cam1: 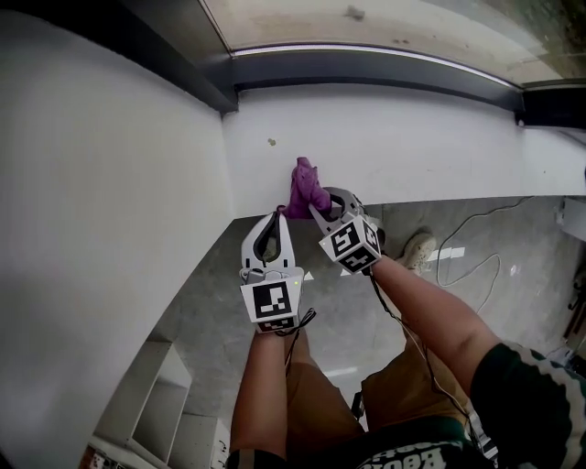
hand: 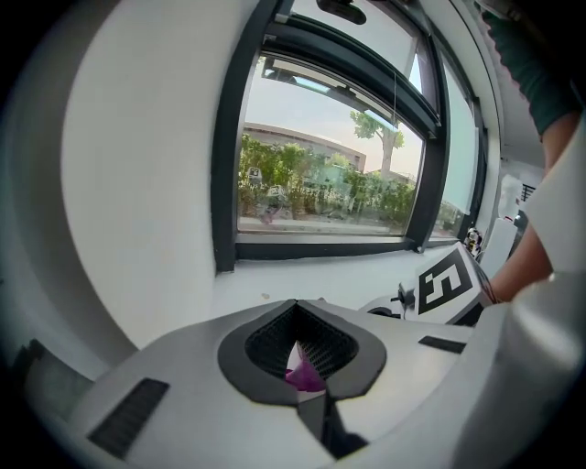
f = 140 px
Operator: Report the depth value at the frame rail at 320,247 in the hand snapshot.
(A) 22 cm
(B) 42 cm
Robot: B
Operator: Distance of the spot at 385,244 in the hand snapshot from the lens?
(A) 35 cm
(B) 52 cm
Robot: B
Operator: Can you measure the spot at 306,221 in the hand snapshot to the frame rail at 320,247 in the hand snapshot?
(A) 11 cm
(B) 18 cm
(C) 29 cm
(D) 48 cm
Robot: A
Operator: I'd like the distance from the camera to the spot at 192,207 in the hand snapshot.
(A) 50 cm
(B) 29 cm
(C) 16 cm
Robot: C
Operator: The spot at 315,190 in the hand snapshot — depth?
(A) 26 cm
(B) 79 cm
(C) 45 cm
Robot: C
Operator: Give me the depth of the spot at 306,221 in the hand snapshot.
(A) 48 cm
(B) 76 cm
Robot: A
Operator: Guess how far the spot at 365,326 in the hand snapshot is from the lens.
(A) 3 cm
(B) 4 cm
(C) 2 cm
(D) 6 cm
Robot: D
